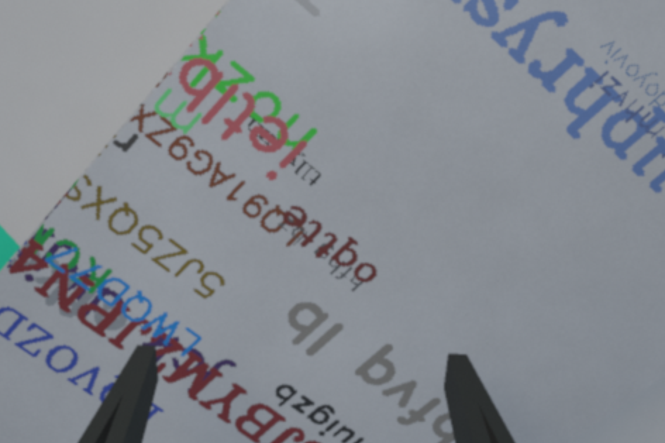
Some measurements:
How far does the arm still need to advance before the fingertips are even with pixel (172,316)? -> About 2.3 cm, forward only.
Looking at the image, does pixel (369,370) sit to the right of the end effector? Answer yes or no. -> yes
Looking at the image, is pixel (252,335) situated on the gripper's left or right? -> Left, as far as I can tell.
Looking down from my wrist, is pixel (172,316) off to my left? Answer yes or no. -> yes
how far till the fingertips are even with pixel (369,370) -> About 2.2 cm, forward only.
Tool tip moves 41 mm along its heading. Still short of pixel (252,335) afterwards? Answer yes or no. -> no
